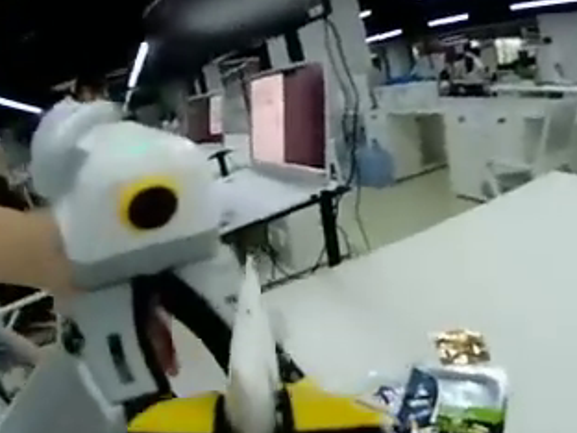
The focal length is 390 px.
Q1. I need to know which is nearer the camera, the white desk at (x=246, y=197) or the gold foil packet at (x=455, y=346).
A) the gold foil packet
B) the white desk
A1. A

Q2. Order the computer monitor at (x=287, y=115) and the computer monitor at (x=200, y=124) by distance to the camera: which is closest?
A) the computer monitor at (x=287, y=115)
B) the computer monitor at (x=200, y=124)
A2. A

